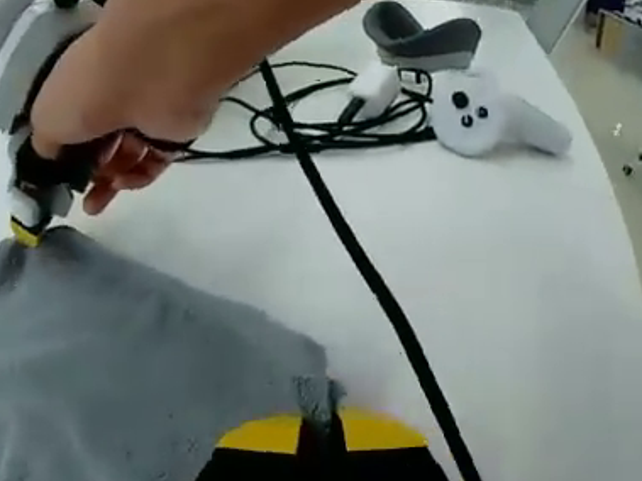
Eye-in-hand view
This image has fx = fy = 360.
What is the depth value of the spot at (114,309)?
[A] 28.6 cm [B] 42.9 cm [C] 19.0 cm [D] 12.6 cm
[C]

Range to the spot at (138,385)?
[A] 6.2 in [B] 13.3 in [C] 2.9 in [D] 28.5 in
[A]

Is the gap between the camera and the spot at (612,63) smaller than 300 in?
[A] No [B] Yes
[B]

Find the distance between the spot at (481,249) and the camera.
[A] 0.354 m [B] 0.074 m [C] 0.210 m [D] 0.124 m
[C]

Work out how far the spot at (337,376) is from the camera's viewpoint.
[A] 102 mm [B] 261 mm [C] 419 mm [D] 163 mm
[D]

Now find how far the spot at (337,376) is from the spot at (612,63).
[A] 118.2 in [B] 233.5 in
[B]

